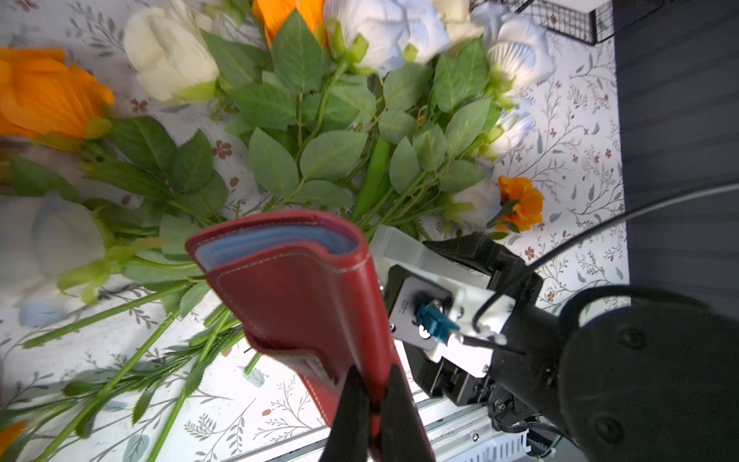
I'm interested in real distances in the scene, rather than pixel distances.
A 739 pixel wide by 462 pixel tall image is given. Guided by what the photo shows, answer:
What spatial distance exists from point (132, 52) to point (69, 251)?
133 mm

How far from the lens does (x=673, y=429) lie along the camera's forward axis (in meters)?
0.078

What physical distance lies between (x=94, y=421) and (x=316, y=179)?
0.232 metres

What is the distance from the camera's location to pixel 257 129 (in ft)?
0.638

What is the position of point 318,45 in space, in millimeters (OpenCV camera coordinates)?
(-43, -148, 223)

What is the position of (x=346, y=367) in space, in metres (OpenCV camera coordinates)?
(-0.009, 0.049, 0.101)

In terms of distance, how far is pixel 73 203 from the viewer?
7.07 inches

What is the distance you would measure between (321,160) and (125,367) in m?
0.214

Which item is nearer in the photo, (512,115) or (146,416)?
(146,416)

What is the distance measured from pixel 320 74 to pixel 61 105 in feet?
0.574

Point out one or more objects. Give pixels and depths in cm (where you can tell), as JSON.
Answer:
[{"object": "red leather card wallet", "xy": [296, 287]}, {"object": "artificial flowers", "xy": [304, 116], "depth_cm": 23.0}]

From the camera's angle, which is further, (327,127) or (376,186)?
(376,186)

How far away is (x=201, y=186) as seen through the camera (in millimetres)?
233

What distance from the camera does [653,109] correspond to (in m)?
0.460

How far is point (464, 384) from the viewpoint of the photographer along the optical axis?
0.172 m

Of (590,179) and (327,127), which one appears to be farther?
(590,179)

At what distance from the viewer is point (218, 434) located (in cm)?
23.8

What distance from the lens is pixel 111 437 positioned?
0.694 feet
